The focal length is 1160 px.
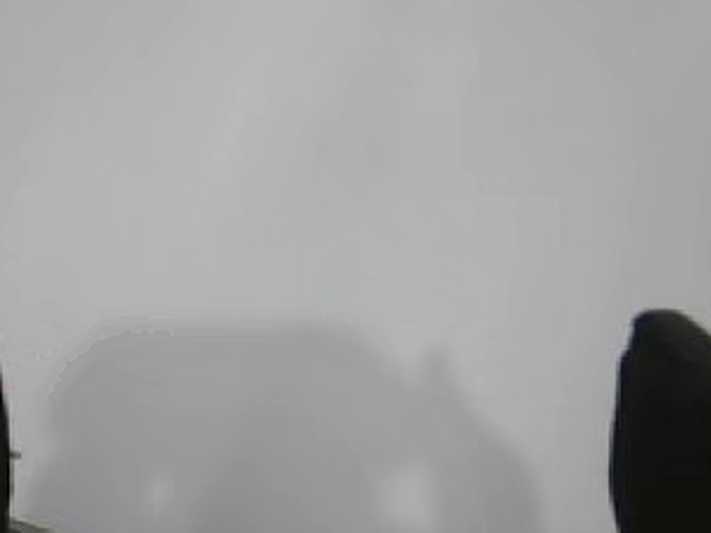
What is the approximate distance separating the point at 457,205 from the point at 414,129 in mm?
24

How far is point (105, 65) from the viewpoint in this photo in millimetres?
303

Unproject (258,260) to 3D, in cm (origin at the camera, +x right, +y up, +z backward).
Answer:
(-2.4, 0.1, -28.3)

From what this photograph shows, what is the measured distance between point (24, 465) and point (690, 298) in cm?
16.1

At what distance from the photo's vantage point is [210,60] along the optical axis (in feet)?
1.005

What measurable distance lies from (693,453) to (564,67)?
8.76 inches

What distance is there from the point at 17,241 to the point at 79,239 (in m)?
0.015

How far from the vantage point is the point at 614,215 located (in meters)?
0.297

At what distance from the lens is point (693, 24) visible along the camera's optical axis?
324 mm

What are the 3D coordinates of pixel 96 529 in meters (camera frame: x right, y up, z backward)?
(-0.055, -0.056, -0.254)

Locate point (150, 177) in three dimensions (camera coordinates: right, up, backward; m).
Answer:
(-0.051, 0.022, -0.290)

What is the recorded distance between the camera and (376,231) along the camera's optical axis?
28.9cm

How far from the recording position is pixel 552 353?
0.918ft

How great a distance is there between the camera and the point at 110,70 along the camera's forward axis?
302 millimetres

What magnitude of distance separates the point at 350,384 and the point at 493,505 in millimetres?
41

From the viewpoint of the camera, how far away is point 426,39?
0.315 meters

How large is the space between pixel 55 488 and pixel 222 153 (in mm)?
91

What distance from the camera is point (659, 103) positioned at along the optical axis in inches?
12.31
